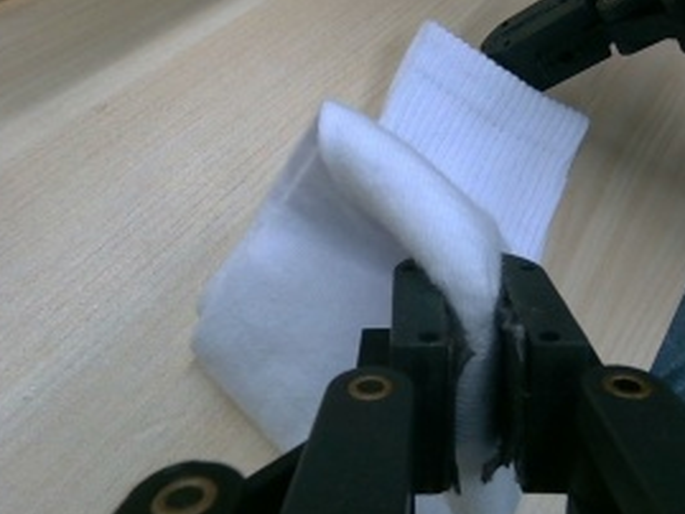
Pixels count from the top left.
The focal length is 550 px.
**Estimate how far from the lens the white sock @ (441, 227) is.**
9.8 centimeters

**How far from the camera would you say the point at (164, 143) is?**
17.2 centimeters

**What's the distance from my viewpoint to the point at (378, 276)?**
12.6 centimeters

